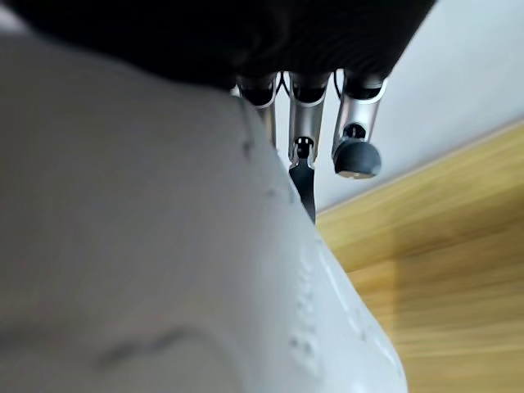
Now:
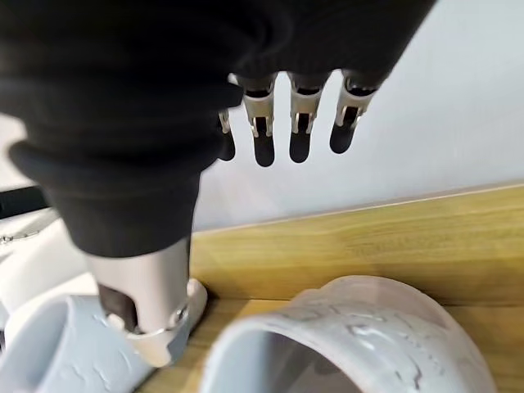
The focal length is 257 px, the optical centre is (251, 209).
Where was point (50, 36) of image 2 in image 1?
on the gripper
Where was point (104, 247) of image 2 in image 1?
on the gripper
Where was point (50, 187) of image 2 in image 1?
on the gripper
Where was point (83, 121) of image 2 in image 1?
on the gripper
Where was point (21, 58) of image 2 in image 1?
on the gripper
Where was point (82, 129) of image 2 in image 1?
on the gripper
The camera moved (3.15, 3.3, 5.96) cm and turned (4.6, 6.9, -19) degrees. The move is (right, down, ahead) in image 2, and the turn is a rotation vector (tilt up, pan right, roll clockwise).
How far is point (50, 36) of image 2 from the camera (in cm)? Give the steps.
Same point in image 1: it moves with the camera, so can't triangulate
Depth by eye ≈ 3.7 cm
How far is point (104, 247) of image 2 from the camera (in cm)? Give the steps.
Same point in image 1: it moves with the camera, so can't triangulate
Depth by eye ≈ 6.0 cm
